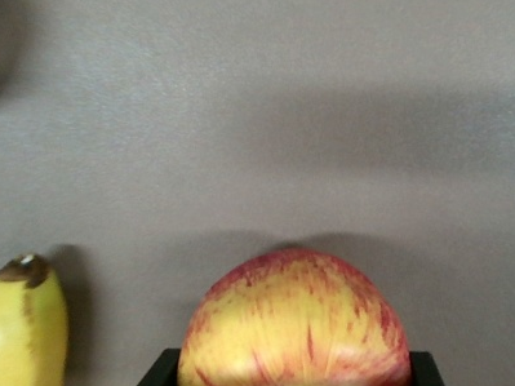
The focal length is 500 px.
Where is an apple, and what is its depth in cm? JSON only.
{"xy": [294, 363], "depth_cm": 12.2}
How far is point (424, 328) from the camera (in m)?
0.20
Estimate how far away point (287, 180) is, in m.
0.19
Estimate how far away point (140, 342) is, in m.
0.20
